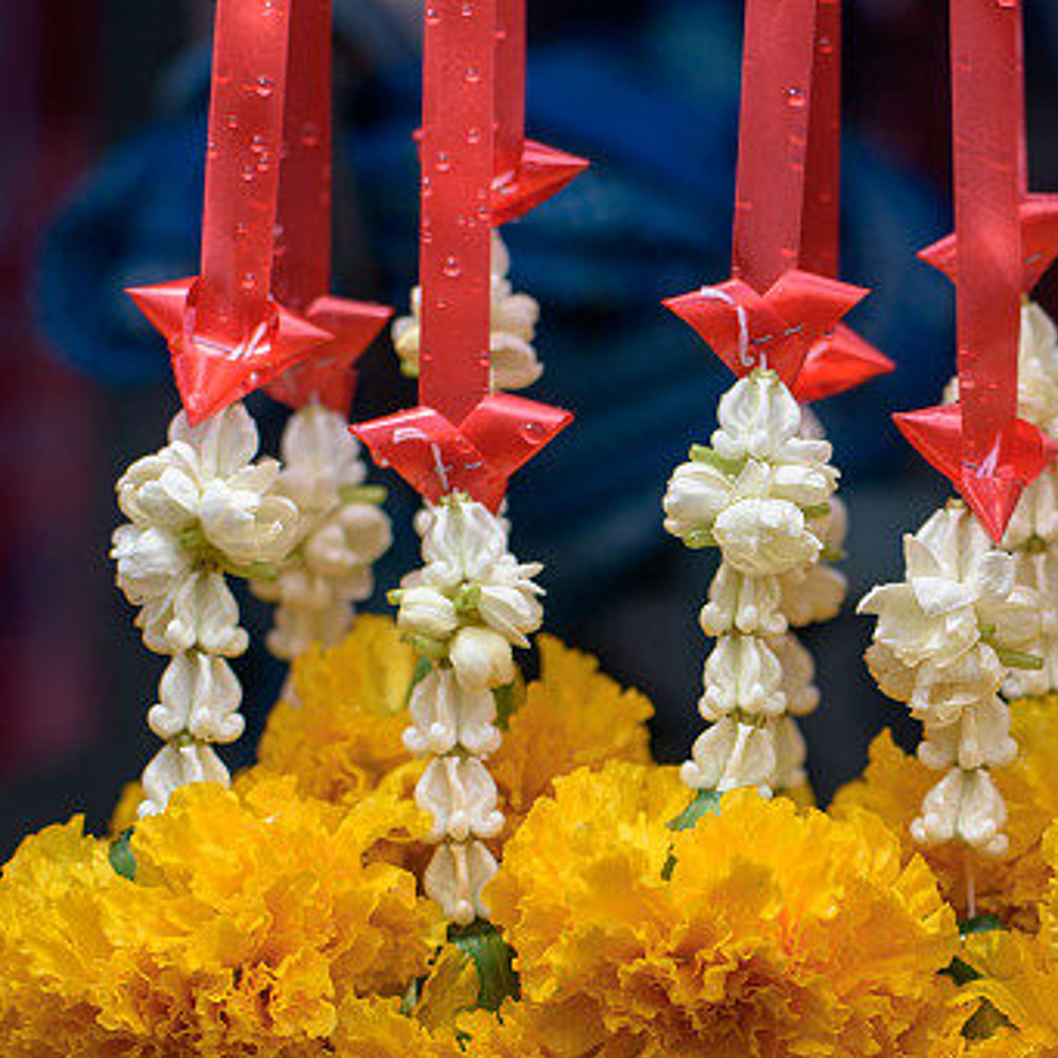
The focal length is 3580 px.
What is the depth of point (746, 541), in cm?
52.1
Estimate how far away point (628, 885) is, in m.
0.509
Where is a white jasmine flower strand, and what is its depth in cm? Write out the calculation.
Position in the image: (463, 687)
Edge pixels: (457, 923), (470, 497)
Span in pixels = √((470 - 457)² + (923 - 497)²) = 426 px
Real span ≈ 6.3 cm
Depth = focal length × real span / span in pixels = 3580 × 6.3 / 426 = 52.9 cm
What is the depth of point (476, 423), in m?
0.536
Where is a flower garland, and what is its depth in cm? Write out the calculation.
Position in the image: (755, 578)
Edge pixels: (749, 786), (764, 370)
Span in pixels = √((764 - 749)² + (786 - 370)²) = 416 px
Real span ≈ 6.2 cm
Depth = focal length × real span / span in pixels = 3580 × 6.2 / 416 = 53.4 cm
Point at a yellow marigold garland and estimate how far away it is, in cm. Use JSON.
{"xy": [178, 950], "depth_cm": 51.7}
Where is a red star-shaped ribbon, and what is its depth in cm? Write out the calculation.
Position in the image: (463, 445)
Edge pixels: (370, 454), (560, 432)
Span in pixels = √((560 - 370)² + (454 - 432)²) = 191 px
Real span ≈ 2.9 cm
Depth = focal length × real span / span in pixels = 3580 × 2.9 / 191 = 54.4 cm
